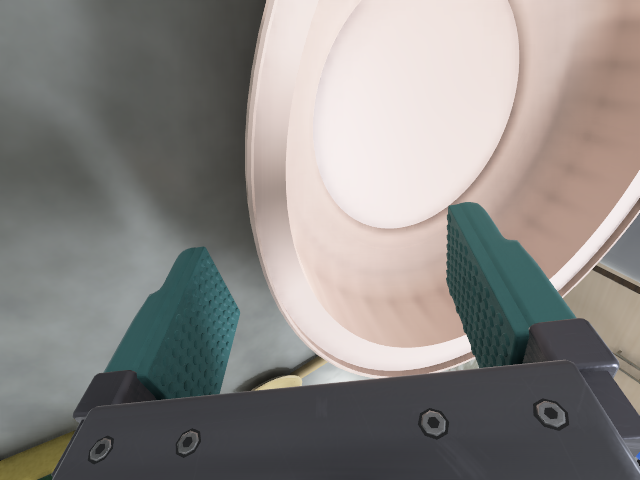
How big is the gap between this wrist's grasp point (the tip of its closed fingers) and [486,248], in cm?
5.6

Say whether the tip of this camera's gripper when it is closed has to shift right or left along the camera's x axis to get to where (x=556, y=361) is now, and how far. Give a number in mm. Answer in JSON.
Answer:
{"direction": "right", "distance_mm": 37}

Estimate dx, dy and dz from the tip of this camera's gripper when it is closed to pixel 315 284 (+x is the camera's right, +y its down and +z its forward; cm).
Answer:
(-0.6, 1.3, 4.3)

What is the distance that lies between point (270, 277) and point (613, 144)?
0.266m

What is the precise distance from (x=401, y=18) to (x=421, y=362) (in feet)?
0.668

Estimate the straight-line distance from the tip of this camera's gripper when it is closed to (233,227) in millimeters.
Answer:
96

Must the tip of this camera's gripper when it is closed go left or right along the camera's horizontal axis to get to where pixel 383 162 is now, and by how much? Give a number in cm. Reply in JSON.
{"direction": "right", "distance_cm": 3.9}

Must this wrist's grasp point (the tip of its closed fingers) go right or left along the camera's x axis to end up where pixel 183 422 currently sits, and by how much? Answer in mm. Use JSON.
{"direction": "left", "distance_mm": 30}

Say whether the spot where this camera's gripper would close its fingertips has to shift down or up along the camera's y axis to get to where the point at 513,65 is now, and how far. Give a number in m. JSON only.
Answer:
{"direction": "up", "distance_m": 0.132}

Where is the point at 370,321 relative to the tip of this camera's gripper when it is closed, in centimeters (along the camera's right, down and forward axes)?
(2.7, 4.0, 7.8)

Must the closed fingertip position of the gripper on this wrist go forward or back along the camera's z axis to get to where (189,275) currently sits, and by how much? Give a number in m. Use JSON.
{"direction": "back", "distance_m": 0.018}

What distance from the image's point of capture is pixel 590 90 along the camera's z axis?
0.791ft

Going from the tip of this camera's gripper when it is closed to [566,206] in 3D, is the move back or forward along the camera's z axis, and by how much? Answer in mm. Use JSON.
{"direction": "forward", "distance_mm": 132}

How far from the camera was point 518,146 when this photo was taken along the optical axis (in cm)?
26.9

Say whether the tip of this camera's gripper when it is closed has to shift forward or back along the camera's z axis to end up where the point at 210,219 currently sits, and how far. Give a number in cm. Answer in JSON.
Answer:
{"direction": "forward", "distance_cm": 6.7}

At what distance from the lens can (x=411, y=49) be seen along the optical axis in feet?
0.660

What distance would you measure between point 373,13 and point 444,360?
0.213 m

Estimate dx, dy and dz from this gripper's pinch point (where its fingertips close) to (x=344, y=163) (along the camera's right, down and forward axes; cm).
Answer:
(1.2, -5.8, 8.7)

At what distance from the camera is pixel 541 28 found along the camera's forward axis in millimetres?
224

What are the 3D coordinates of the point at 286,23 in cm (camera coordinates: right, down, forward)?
(-0.9, -5.9, 9.4)
